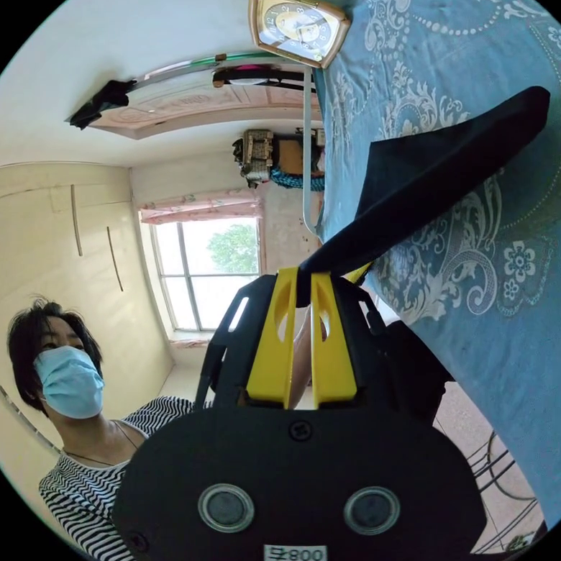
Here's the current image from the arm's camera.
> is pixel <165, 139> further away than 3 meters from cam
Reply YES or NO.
NO
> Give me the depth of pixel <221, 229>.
3.40 meters
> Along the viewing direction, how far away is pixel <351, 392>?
0.06 meters
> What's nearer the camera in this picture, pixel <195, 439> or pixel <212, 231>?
pixel <195, 439>
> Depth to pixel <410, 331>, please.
0.32 meters
